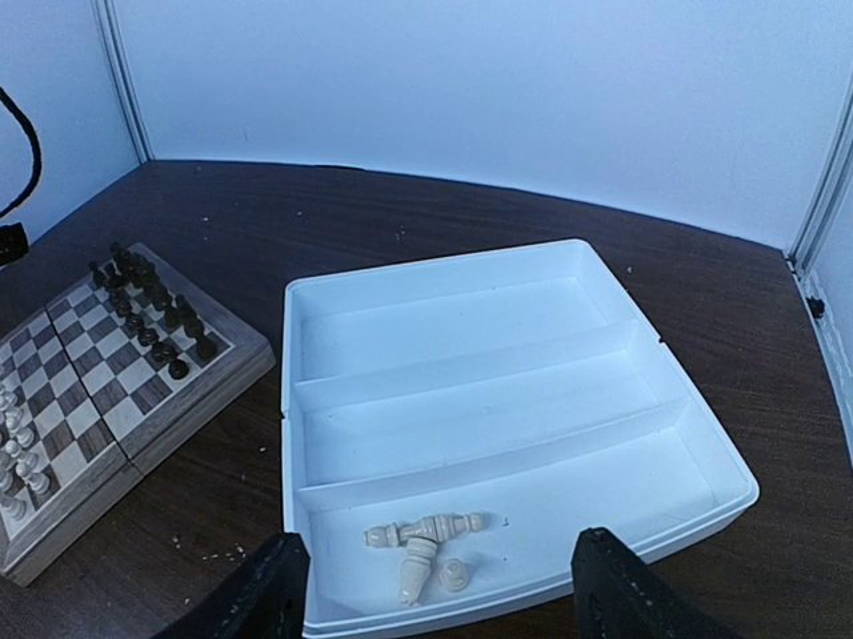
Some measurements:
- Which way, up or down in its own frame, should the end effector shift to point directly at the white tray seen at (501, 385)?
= down
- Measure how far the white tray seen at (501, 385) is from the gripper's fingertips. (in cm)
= 24.1
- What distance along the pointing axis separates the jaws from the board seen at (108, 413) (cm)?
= 16.4
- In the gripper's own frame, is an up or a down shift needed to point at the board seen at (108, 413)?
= down
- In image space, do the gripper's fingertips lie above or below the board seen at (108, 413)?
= below
